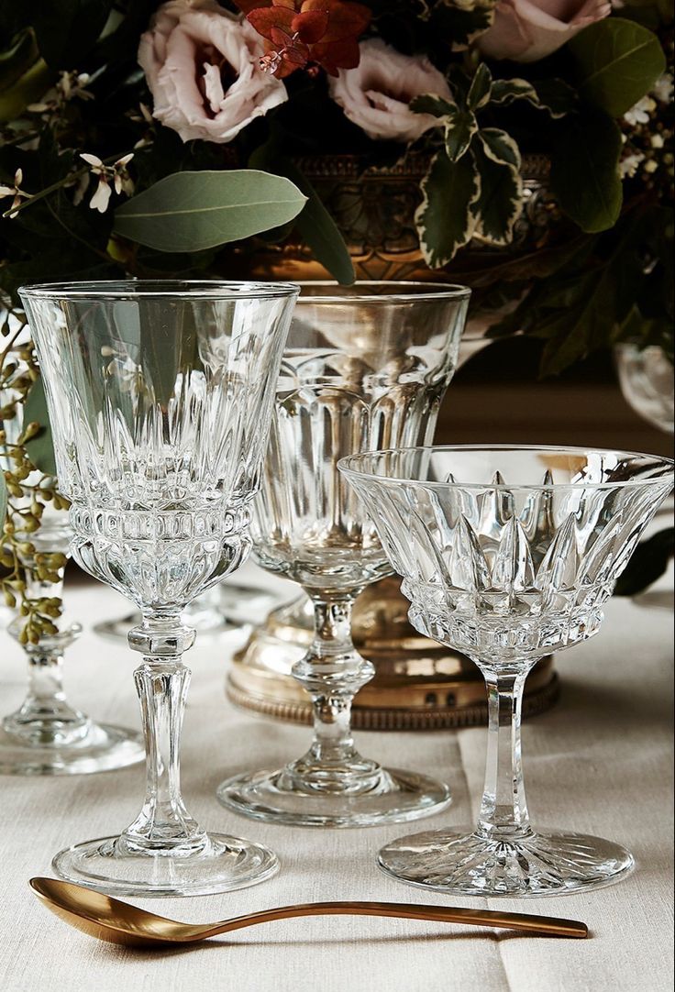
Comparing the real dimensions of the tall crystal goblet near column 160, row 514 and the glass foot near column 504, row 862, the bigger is the tall crystal goblet.
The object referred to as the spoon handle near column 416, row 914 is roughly 11.0 centimetres long.
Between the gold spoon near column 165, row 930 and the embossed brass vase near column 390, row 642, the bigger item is the embossed brass vase.
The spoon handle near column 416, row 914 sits 63.2 centimetres from the camera.
